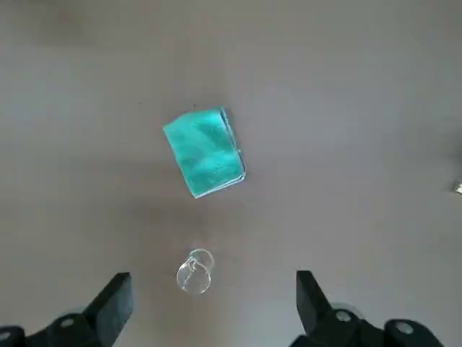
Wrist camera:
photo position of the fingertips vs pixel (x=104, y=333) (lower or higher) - higher
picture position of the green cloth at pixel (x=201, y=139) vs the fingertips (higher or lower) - higher
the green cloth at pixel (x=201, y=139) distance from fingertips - 372 millimeters
